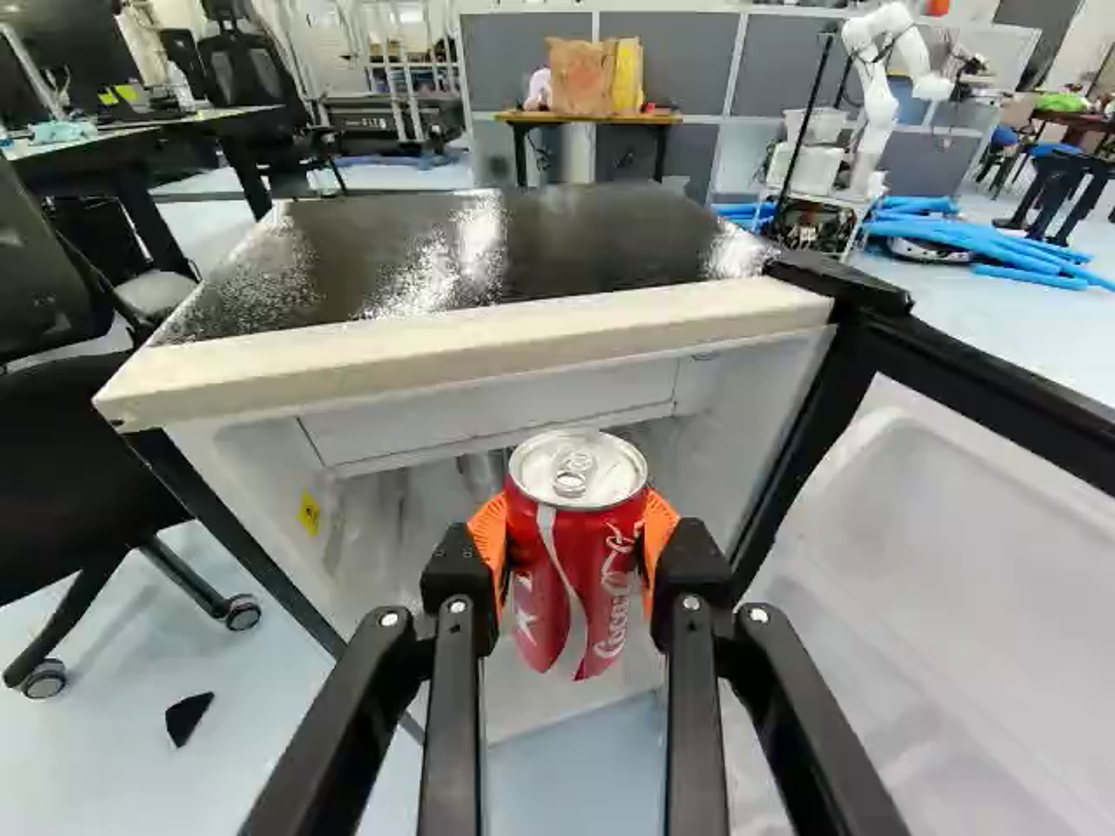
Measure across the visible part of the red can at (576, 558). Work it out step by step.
Physical size ~ 11.3 cm
Edge pixels: (576, 431), (576, 678)
Size in pixels = 678 - 431 = 247 px
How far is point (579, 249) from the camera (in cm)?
35.3
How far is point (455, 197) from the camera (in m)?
0.479
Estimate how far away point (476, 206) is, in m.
0.452
